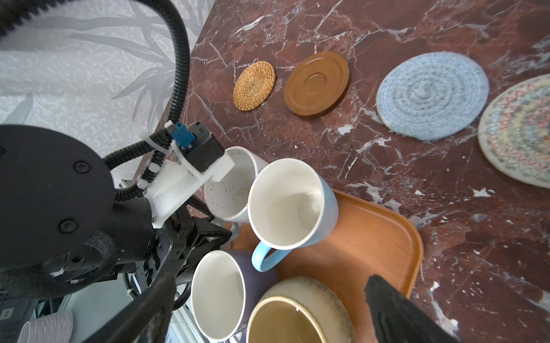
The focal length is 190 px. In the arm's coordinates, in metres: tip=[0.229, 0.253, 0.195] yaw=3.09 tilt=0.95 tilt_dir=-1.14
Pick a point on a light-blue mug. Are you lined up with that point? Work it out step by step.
Light-blue mug: at (278, 225)
Going straight down, the gripper lands at: (345, 259)
Offset right in the image ≈ -0.049 m
Offset up in the image ≈ 0.036 m
Image right, in the arm's axes = (cos(yaw), sin(yaw)) = (cos(3.09), sin(3.09)) = (-0.999, 0.052)
Image up, in the arm's axes = (-sin(yaw), cos(yaw)) = (-0.052, -0.999)
Move = offset right · image right + offset up · image up = -0.049 · (-0.999, 0.052) + 0.036 · (-0.052, -0.999) = (0.047, -0.039) m
New position = tip + move = (0.229, 0.253) + (0.047, -0.039) = (0.276, 0.214) m
Distance to move = √(0.047² + (-0.039)²) = 0.061 m
Lined up (within 0.02 m)? 0.061 ≥ 0.02, so no
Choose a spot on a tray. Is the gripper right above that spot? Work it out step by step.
Tray: at (373, 243)
Going straight down, the gripper lands at: (345, 259)
Offset right in the image ≈ 0.034 m
Offset up in the image ≈ 0.018 m
Image right, in the arm's axes = (cos(yaw), sin(yaw)) = (cos(3.09), sin(3.09)) = (-0.999, 0.052)
Image up, in the arm's axes = (-sin(yaw), cos(yaw)) = (-0.052, -0.999)
Move = offset right · image right + offset up · image up = 0.034 · (-0.999, 0.052) + 0.018 · (-0.052, -0.999) = (-0.035, -0.016) m
New position = tip + move = (0.229, 0.253) + (-0.035, -0.016) = (0.194, 0.237) m
Distance to move = √((-0.035)² + (-0.016)²) = 0.038 m
Lined up (within 0.02 m)? 0.038 ≥ 0.02, so no
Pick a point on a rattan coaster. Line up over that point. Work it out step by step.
Rattan coaster: at (255, 83)
Going straight down, the gripper lands at: (345, 259)
Offset right in the image ≈ -0.137 m
Offset up in the image ≈ 0.314 m
Image right, in the arm's axes = (cos(yaw), sin(yaw)) = (cos(3.09), sin(3.09)) = (-0.999, 0.052)
Image up, in the arm's axes = (-sin(yaw), cos(yaw)) = (-0.052, -0.999)
Move = offset right · image right + offset up · image up = -0.137 · (-0.999, 0.052) + 0.314 · (-0.052, -0.999) = (0.121, -0.321) m
New position = tip + move = (0.229, 0.253) + (0.121, -0.321) = (0.350, -0.068) m
Distance to move = √(0.121² + (-0.321)²) = 0.343 m
Lined up before moving (within 0.02 m)? 0.343 ≥ 0.02, so no
